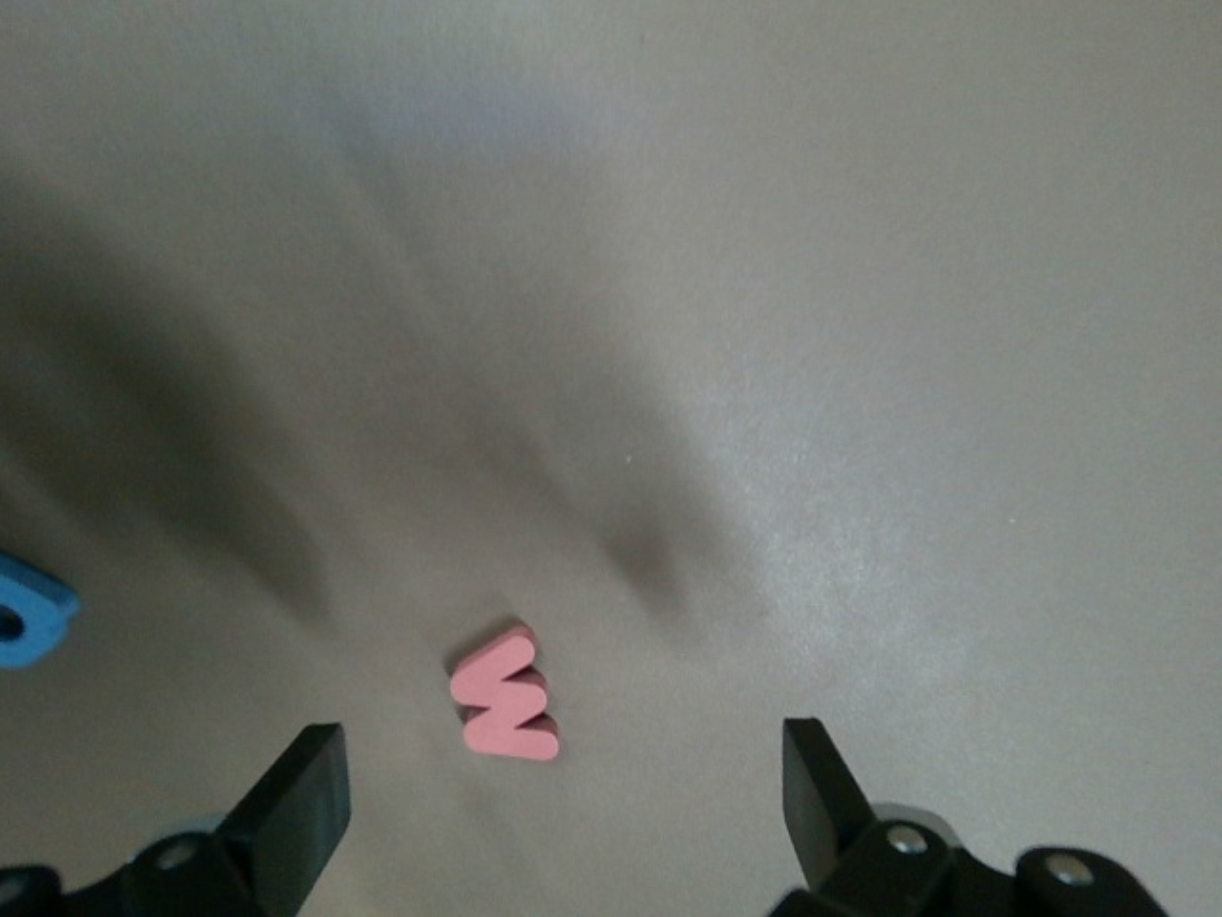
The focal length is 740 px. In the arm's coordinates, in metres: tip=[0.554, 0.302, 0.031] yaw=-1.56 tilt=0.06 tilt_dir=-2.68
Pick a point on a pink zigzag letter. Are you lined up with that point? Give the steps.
Pink zigzag letter: pixel (499, 682)
Spot straight below the gripper: (570, 661)
Error right in the image: about -0.018 m
Error up in the image: about -0.003 m
Image right, in the arm's axes = (cos(yaw), sin(yaw)) = (cos(-1.56), sin(-1.56)) = (0.011, -1.000)
Image up, in the arm's axes = (-sin(yaw), cos(yaw)) = (1.000, 0.011)
Move = error right * image right + error up * image up = -0.018 * (0.011, -1.000) + (-0.003) * (1.000, 0.011) = (-0.003, 0.018) m
Target = tip + move = (0.554, 0.302) + (-0.003, 0.018) = (0.551, 0.320) m
Length of the move = sqrt((-0.003)^2 + 0.018^2) = 0.018 m
Lined up (within 0.02 m)? 0.018 < 0.02, so yes
